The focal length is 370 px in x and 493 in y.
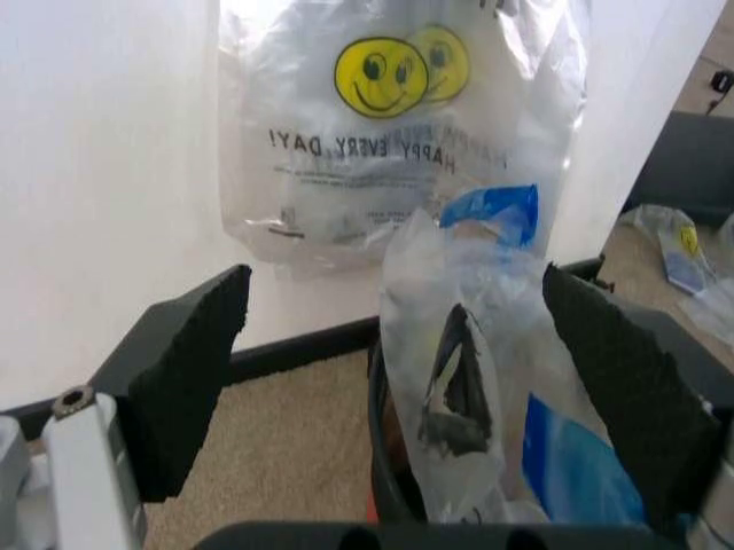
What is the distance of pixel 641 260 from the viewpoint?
868mm

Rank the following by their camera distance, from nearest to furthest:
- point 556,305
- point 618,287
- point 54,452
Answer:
point 54,452
point 556,305
point 618,287

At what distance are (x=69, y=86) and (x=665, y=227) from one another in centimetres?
111.4

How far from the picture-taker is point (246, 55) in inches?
12.66

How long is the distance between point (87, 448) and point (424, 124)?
0.398 meters

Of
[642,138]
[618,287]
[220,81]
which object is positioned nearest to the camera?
[220,81]

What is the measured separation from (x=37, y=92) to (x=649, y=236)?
112.1cm

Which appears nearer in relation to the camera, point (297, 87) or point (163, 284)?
point (297, 87)

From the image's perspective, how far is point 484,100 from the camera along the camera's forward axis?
0.376m

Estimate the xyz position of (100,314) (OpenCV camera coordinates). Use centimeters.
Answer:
(-32.3, 3.4, 44.6)

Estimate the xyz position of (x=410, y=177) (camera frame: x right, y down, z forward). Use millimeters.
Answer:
(49, -86, 431)

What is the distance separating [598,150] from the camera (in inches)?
23.91

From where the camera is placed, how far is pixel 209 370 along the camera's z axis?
0.098 meters

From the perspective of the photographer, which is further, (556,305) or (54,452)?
(556,305)

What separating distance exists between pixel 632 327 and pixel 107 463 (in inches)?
4.26

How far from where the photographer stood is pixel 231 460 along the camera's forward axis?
1.705 feet

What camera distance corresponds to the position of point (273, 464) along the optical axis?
52.5 centimetres

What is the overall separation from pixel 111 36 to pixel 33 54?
0.060 m

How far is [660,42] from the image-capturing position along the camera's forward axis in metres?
0.537

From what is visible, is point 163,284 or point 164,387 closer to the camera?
point 164,387

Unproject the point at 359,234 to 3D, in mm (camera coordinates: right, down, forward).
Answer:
(-9, -36, 426)

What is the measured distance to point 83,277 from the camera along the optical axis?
0.416 m

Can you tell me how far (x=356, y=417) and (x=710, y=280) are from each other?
0.817 m
